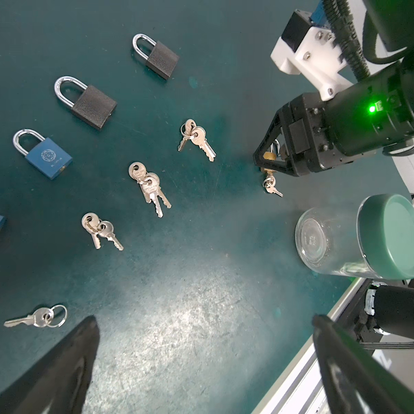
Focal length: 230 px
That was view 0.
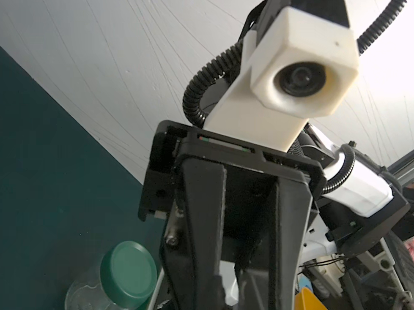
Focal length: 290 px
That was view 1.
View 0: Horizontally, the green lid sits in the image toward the right.
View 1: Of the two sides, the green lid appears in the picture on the left.
